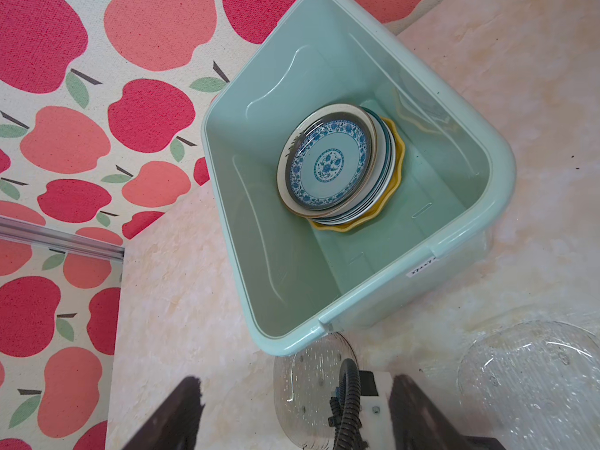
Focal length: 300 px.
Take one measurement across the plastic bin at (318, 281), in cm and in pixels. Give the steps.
Actual size ≈ 25.5 cm
Opposite edges: (240, 294), (438, 76)
Size in pixels = √((438 - 240)² + (294 - 76)²) = 294 px
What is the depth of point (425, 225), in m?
0.400
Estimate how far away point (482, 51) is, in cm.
42.1
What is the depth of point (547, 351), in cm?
29.8
